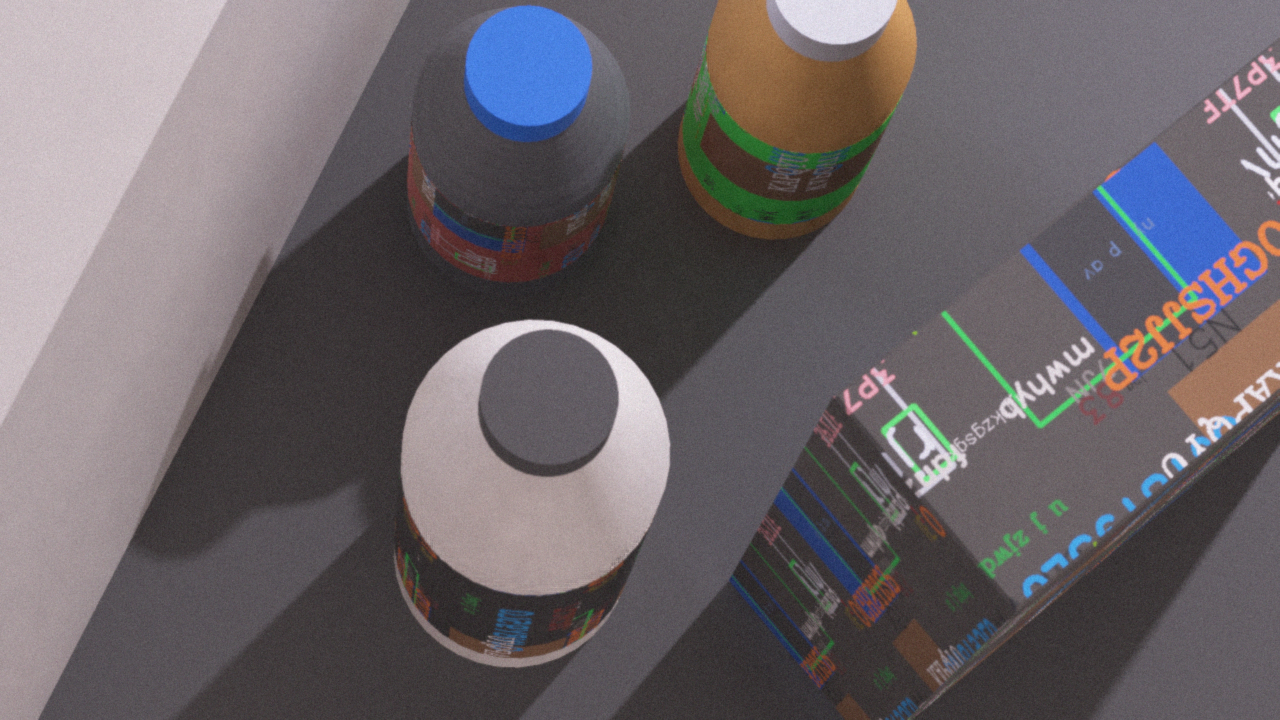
what is distance between the spot at (x=561, y=57) and the bottle @ (x=526, y=490)
=> approximately 12.0 centimetres
Estimate how far from the lens the spot at (x=561, y=57) is.
=> approximately 88.8 centimetres
Which has more distance from the camera: the spot at (x=206, y=10) or the spot at (x=814, y=371)?
=> the spot at (x=814, y=371)
Tell me how far into the scene the bottle @ (x=526, y=490) sits, measured from the camera.
=> approximately 82.3 centimetres
I'd like to know the distance between the spot at (x=1095, y=451) and the spot at (x=669, y=401).
=> approximately 23.0 centimetres
